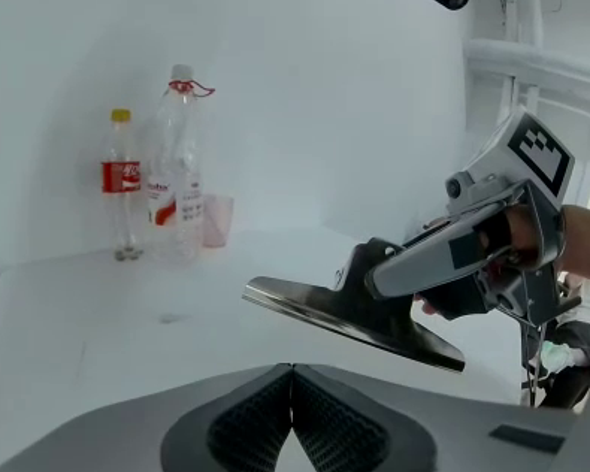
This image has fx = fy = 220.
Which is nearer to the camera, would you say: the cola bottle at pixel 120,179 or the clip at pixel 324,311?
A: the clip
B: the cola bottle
A
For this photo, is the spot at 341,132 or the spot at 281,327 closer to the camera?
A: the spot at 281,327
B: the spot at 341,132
A
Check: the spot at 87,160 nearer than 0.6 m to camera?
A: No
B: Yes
B
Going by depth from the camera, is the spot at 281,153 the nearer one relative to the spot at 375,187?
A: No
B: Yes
B
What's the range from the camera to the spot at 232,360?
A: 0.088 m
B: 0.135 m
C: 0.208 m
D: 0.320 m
C
